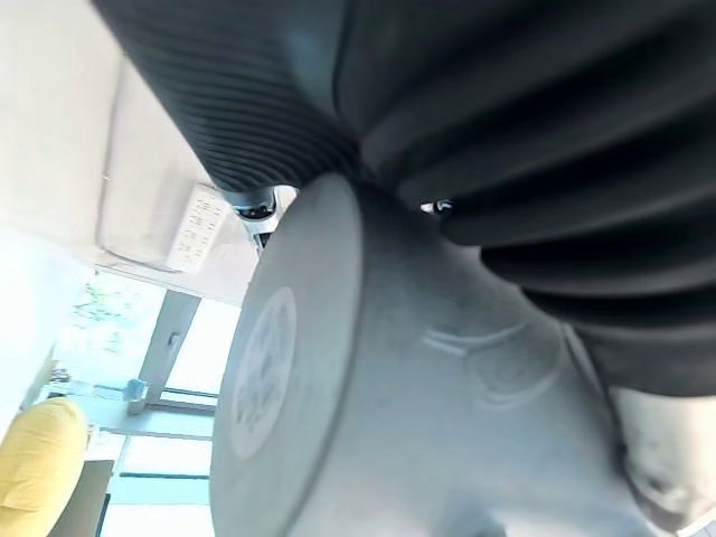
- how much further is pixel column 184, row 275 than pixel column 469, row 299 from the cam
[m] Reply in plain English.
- By about 0.690m.
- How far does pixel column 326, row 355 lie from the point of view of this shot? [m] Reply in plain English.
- 0.064m from the camera.
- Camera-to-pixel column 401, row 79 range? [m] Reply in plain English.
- Maybe 0.057m.
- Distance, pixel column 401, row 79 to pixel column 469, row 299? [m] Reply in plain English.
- About 0.045m apart.
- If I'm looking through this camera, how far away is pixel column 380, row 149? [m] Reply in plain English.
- Its depth is about 0.068m.
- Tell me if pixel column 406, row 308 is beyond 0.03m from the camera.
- yes
